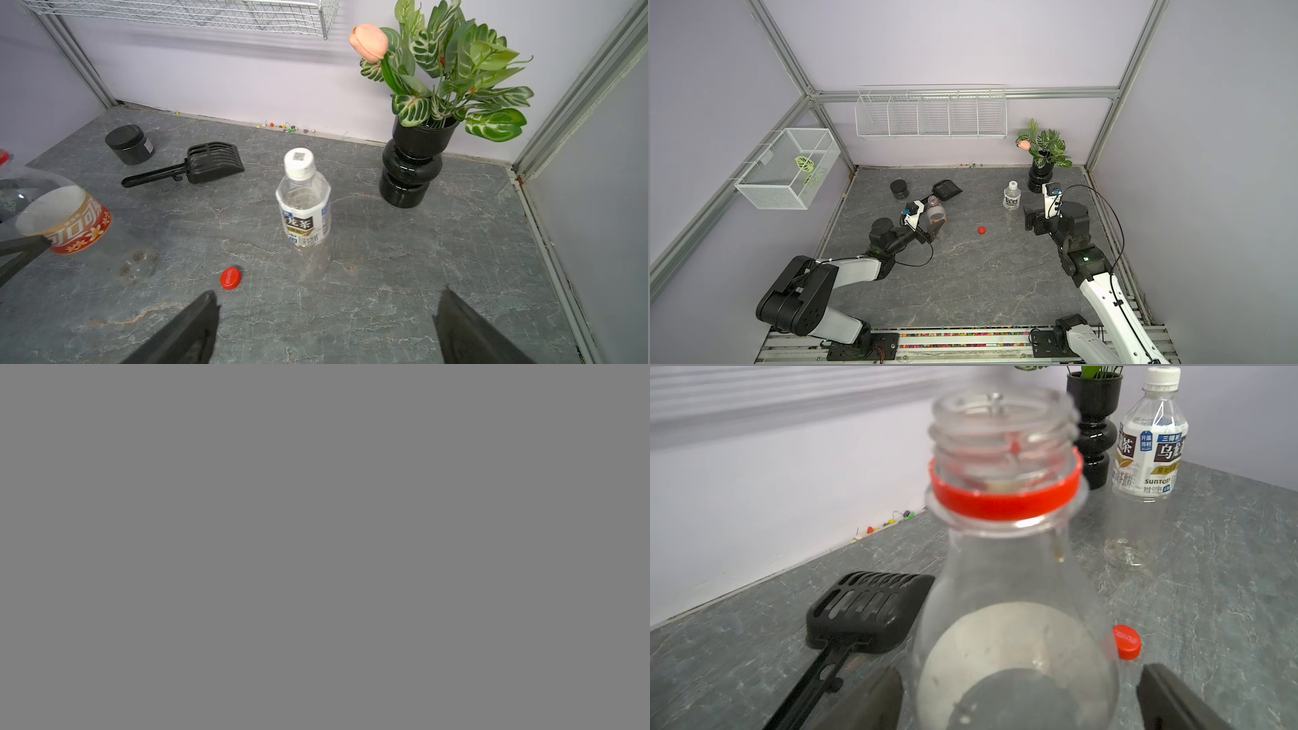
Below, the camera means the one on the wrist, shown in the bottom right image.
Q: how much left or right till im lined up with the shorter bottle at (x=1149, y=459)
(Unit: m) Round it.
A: 0.14 right
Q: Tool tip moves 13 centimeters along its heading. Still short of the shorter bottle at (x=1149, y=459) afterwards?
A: Yes
